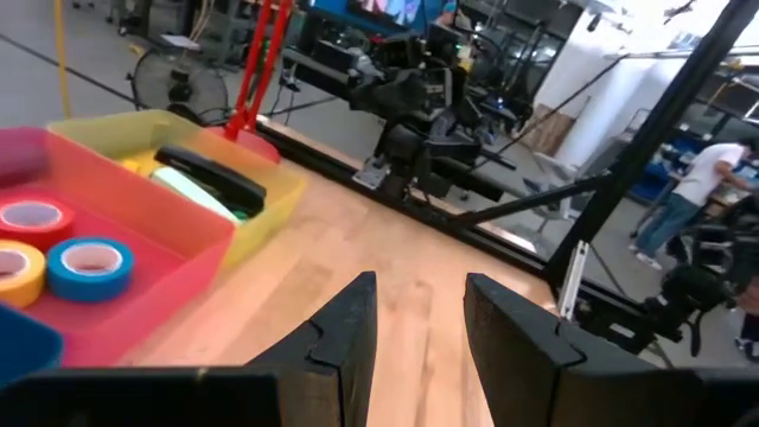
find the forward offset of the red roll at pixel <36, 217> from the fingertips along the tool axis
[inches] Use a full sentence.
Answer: Depth-wise, along the approach, the red roll at pixel <36, 217> lies in front of the fingers by 9.6 in.
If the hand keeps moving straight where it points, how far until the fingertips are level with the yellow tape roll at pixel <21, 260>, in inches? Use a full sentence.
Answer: The approach depth from the fingertips to the yellow tape roll at pixel <21, 260> is about 7.3 in.
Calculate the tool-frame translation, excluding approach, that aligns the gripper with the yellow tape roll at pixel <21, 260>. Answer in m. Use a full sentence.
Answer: The in-plane displacement from the gripper axis to the yellow tape roll at pixel <21, 260> amounts to 0.309 m left and 0.085 m down.
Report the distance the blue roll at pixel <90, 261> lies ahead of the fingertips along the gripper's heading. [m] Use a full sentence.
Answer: The approach depth from the fingertips to the blue roll at pixel <90, 261> is about 0.218 m.
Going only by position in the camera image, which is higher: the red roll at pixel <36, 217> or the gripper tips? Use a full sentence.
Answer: The red roll at pixel <36, 217> is higher in the camera image.
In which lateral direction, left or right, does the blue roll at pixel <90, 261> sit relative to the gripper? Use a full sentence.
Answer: The side of the gripper that the blue roll at pixel <90, 261> is on is the left.
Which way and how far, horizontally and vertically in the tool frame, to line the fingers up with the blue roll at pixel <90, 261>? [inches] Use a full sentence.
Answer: To line the gripper up with the blue roll at pixel <90, 261> in its own frame, it should move 11.0 in left and 4.0 in down.
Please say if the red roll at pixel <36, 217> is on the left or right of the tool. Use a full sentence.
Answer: In this image, the red roll at pixel <36, 217> sits on the gripper's left.
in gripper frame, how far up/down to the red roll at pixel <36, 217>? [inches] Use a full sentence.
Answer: The gripper's vertical error to the red roll at pixel <36, 217>, expressed in its own frame, is 2.7 in down.
